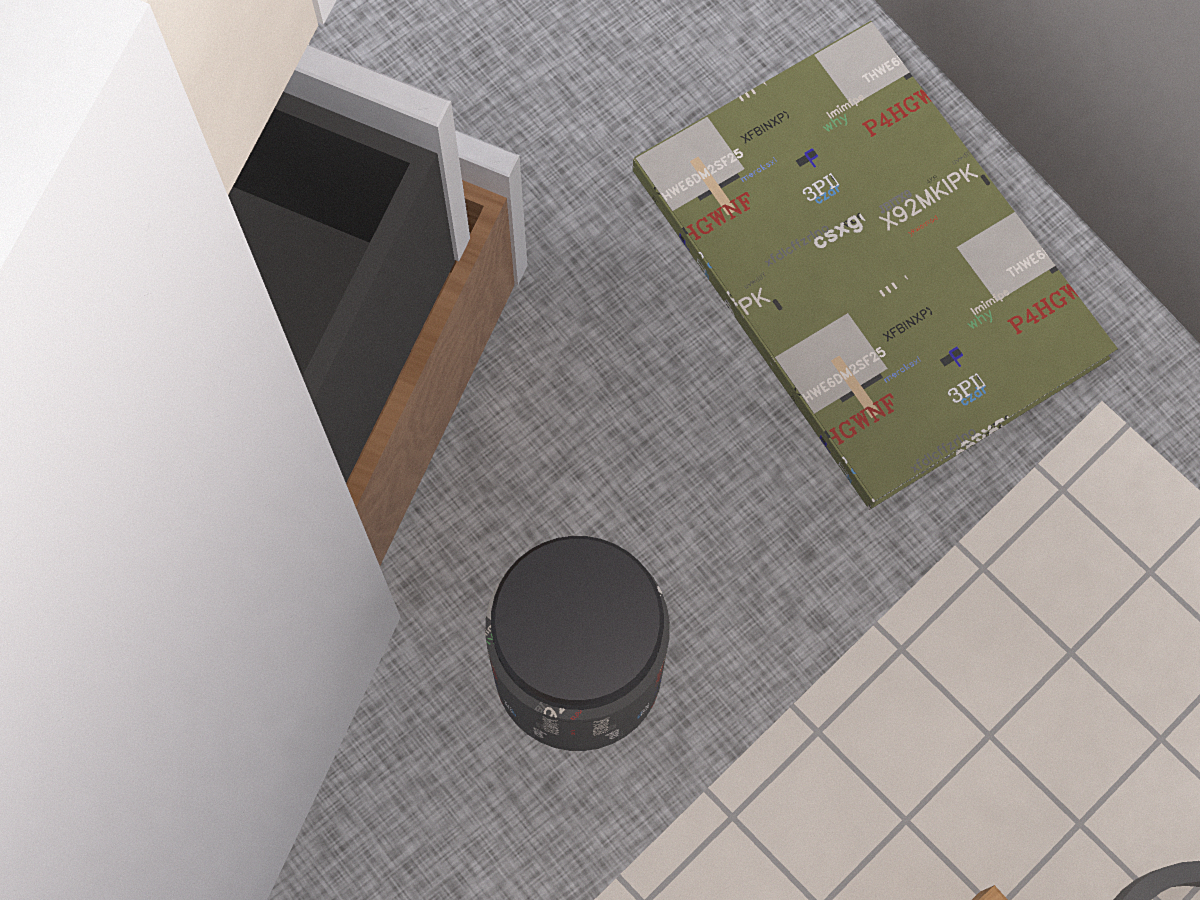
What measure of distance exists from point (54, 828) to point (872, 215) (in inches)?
23.50

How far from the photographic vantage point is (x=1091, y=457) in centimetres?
102.4

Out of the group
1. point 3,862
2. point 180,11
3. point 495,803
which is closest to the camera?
point 180,11

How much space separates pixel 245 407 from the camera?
1.979ft

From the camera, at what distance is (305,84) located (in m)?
0.77

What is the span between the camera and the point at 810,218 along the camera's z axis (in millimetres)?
1045

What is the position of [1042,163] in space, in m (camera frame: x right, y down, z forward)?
(0.349, -0.226, 1.574)

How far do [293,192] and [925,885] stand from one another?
442mm

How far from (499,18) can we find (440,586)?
0.32 meters

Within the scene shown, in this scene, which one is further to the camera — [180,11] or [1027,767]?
[1027,767]

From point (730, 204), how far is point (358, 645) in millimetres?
310

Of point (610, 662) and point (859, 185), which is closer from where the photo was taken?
point (610, 662)

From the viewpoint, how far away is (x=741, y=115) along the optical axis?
3.485ft

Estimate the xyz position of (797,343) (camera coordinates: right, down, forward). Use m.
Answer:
(0.101, -0.055, 1.025)

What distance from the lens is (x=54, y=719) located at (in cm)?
54.8

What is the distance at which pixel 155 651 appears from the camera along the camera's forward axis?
2.016 ft

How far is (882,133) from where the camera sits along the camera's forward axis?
1060 millimetres
